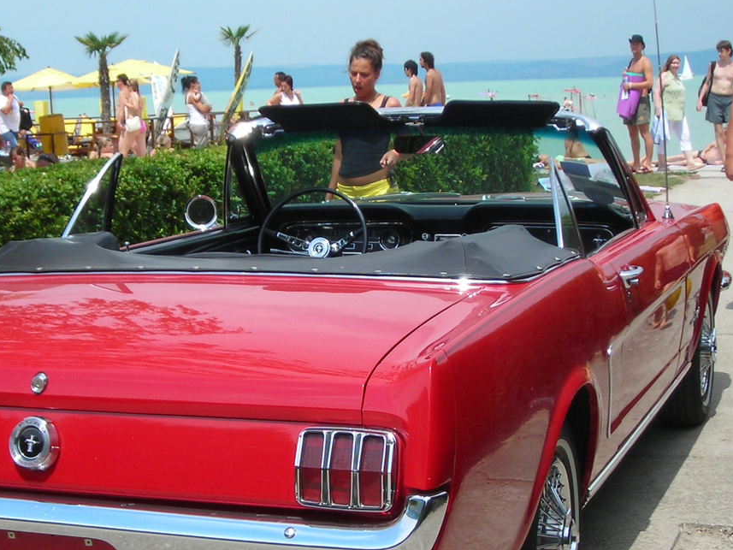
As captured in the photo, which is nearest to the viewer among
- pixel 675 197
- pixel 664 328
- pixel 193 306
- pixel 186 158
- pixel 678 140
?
pixel 193 306

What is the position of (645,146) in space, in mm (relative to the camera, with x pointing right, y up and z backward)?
(3873, 1781, -17752)

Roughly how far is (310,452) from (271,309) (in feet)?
2.11

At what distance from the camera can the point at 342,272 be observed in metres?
3.50

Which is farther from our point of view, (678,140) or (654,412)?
(678,140)

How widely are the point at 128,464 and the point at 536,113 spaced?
7.63 feet

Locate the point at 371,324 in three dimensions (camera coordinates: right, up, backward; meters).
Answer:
(0.01, -0.11, -2.86)

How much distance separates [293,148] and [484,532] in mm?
2436

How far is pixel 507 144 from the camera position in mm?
4679

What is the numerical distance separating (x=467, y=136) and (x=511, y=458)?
2.09m

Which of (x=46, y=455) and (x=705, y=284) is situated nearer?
(x=46, y=455)

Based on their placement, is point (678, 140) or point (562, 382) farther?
point (678, 140)

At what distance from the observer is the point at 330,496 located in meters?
2.48

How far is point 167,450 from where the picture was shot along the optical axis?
2578 mm

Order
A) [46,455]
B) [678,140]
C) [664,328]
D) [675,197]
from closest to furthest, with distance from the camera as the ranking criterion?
[46,455] → [664,328] → [675,197] → [678,140]

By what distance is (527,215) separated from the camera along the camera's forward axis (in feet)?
15.8

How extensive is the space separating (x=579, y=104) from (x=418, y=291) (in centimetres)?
2426

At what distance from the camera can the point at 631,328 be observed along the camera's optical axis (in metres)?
4.05

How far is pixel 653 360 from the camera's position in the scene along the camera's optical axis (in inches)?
175

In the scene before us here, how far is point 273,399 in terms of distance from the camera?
2.53m

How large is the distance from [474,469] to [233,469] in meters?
0.52

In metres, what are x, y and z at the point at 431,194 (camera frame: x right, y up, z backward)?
(0.25, 0.31, -4.92)

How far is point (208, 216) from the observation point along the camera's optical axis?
499cm
